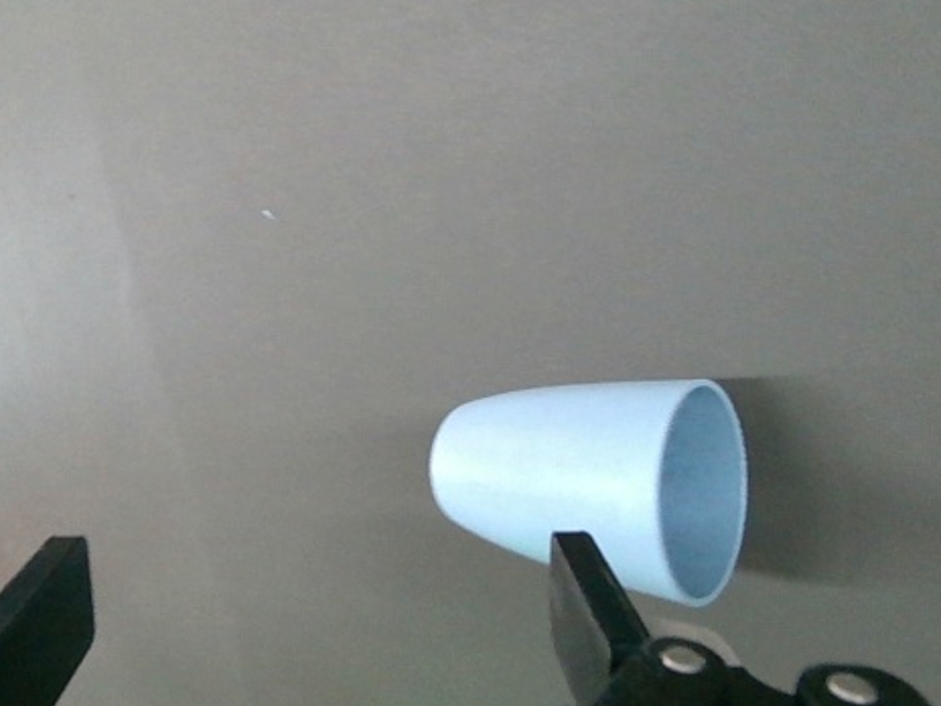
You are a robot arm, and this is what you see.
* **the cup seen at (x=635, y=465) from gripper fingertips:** 5in
